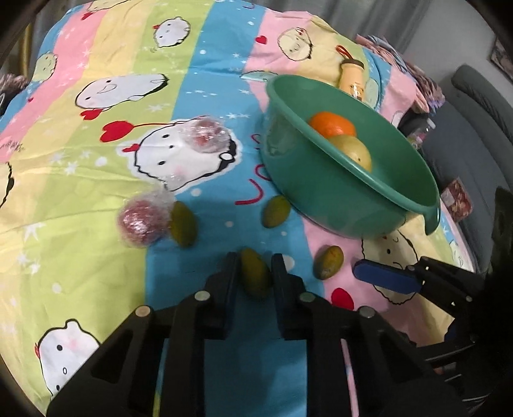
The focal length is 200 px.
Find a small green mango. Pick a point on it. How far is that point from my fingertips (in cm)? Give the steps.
Where the fingertips would meet: at (257, 261), depth ~ 13.1 cm
Small green mango: at (256, 273), depth ~ 10.9 cm
Ahead = object depth - fingertip depth = 10.9 - 13.1 = -2.2 cm
Right of the fingertips ~ -0.1 cm
Down from the fingertips ~ 0.1 cm
Total distance = sqrt(ahead**2 + right**2 + down**2) = sqrt((-2.2)**2 + (-0.1)**2 + 0.1**2) = 2.2 cm
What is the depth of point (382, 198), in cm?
10.3
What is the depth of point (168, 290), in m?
0.100
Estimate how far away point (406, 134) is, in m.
0.564
